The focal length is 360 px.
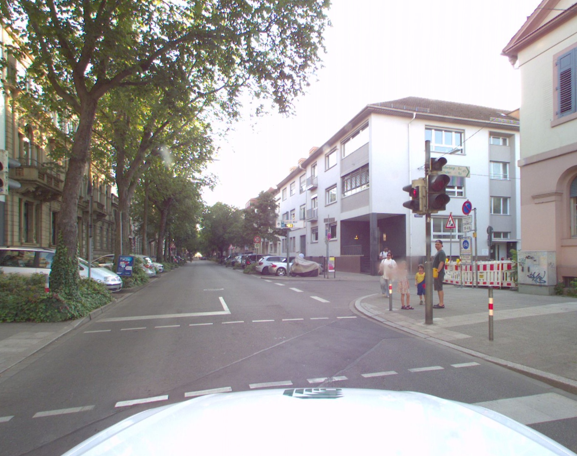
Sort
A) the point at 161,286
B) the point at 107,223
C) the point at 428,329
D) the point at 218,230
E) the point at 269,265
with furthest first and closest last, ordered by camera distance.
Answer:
the point at 218,230, the point at 107,223, the point at 269,265, the point at 161,286, the point at 428,329

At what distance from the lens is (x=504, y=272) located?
44.5 feet

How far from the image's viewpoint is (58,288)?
921cm

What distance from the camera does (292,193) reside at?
43878 millimetres

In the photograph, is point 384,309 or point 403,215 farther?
point 403,215

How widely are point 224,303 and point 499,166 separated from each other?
2604 centimetres

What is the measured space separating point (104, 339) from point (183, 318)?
6.69 feet

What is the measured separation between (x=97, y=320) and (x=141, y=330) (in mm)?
1919

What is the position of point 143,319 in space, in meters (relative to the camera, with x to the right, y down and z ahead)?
(-3.37, 2.13, 8.47)

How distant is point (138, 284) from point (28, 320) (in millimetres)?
8296

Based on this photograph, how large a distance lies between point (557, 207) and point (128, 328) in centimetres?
1280

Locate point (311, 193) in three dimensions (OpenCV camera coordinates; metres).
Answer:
(2.43, -3.26, 35.44)

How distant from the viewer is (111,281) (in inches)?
501

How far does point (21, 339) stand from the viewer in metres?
6.56

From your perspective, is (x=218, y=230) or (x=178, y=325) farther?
(x=218, y=230)

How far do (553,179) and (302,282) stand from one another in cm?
1105

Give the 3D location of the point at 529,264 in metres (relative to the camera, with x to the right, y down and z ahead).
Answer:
(8.02, 1.17, 11.40)

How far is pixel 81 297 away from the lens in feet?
30.7

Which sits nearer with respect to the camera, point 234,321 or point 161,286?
point 234,321

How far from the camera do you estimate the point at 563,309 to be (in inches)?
319

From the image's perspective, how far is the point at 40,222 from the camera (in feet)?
73.0

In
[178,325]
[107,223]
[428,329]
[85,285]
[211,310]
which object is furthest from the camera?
[107,223]

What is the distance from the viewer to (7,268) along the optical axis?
11.6 m
